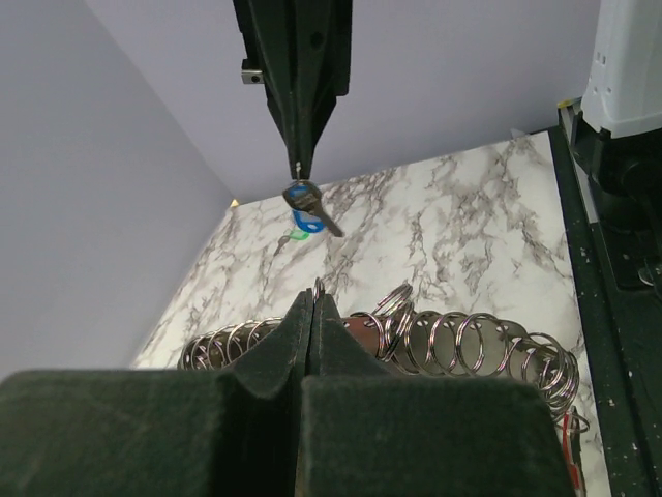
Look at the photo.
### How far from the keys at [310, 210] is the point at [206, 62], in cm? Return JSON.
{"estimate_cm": 66.6}

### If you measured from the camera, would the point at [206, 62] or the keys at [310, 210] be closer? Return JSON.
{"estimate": "keys at [310, 210]"}

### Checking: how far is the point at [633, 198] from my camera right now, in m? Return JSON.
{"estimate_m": 0.400}

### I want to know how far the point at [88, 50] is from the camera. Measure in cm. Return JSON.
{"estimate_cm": 73.4}

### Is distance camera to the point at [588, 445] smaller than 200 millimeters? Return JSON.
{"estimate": false}

